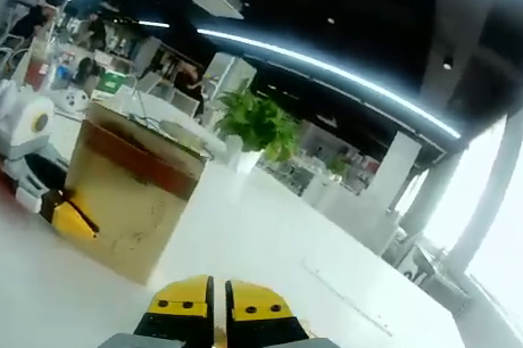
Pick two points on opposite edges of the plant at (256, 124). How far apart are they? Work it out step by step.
Actual size ≈ 35.2 cm
Opposite edges: (220, 98), (293, 151)
Size in pixels = √((293 - 220)² + (151 - 98)²) = 90 px
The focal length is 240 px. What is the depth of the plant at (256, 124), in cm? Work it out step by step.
Depth = focal length · actual size / size in pixels = 240 · 35.2 / 90 = 93.9 cm
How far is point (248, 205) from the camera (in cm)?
68.9
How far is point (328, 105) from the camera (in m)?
5.588
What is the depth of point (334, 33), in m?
2.976
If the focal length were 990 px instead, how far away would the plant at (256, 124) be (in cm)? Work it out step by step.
Depth = focal length · actual size / size in pixels = 990 · 35.2 / 90 = 387.2 cm
